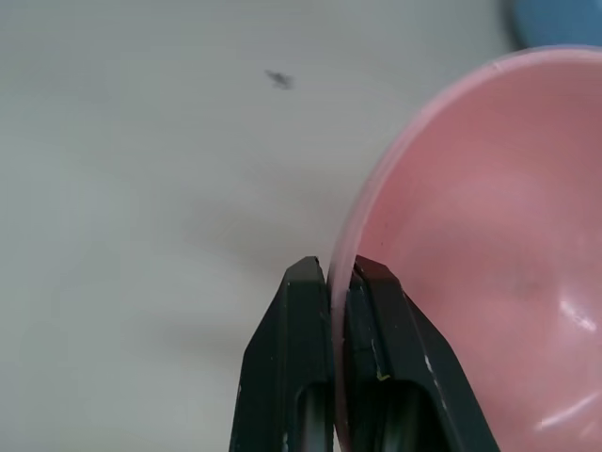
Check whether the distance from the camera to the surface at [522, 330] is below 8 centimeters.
No.
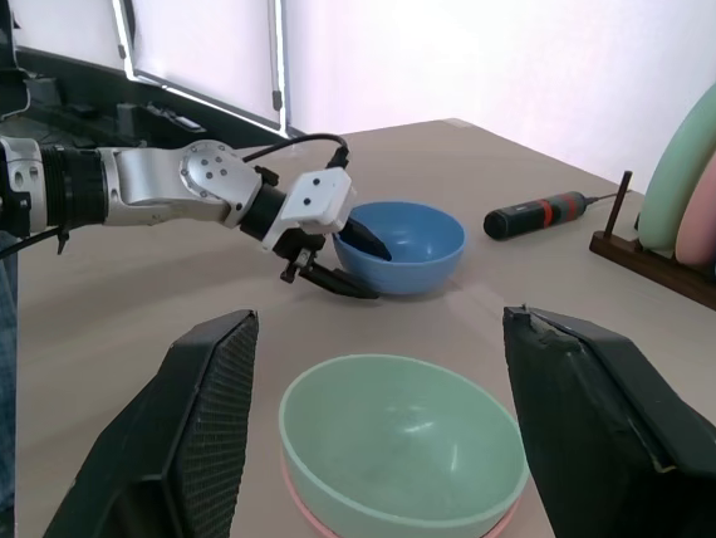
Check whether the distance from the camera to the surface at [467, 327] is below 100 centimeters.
Yes.
